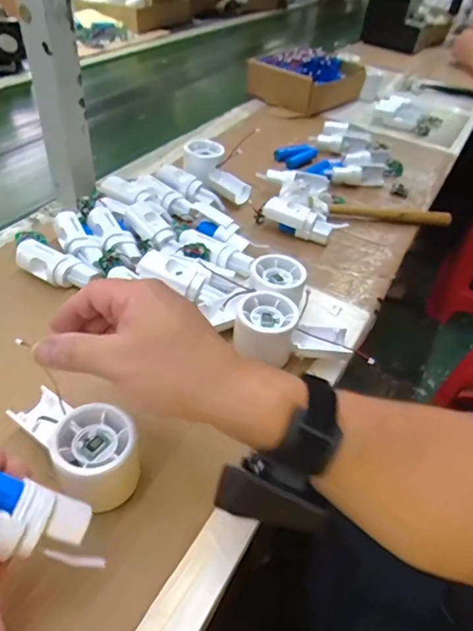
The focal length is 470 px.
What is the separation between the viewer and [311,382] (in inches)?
12.14

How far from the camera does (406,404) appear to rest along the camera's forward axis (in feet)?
1.026

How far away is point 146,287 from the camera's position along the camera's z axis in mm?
299

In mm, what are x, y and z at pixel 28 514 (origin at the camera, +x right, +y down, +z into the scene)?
(-111, 107, 250)

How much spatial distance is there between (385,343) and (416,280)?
0.871ft

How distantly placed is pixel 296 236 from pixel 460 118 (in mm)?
702

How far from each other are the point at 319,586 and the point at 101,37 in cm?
135.1

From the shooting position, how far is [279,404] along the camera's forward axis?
27.7cm

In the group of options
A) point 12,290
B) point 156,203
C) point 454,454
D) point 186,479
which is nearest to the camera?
point 454,454

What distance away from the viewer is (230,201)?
0.662 m

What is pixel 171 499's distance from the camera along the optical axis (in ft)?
1.162

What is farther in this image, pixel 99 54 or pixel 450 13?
pixel 450 13

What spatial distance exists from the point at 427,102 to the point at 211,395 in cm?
110.2

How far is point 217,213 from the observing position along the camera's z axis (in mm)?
583

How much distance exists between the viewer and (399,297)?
5.576 ft

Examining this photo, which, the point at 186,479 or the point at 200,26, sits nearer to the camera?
the point at 186,479

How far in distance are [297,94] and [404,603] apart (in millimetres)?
892

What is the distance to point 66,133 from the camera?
56.8 cm

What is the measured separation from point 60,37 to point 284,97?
577 millimetres

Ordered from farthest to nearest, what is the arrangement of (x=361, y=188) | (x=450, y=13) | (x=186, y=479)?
(x=450, y=13), (x=361, y=188), (x=186, y=479)

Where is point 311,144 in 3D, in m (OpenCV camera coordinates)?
(0.133, -0.301, 0.824)

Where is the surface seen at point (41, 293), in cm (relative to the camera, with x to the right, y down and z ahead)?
(-20.8, -2.3, 49.7)

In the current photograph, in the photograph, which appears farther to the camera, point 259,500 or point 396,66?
point 396,66
